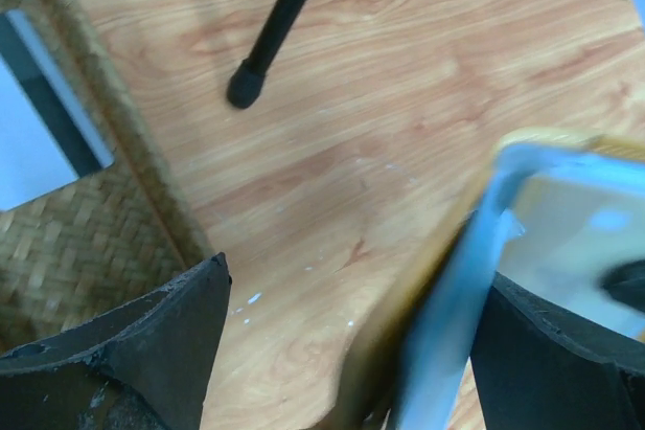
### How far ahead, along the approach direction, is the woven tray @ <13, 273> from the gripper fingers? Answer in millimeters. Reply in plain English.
The woven tray @ <13, 273> lies ahead of the gripper tips, along the gripper axis, by 26mm.

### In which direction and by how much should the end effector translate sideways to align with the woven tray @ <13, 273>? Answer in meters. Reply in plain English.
The lateral offset of the woven tray @ <13, 273> from the gripper fingertips is 0.151m to the left.

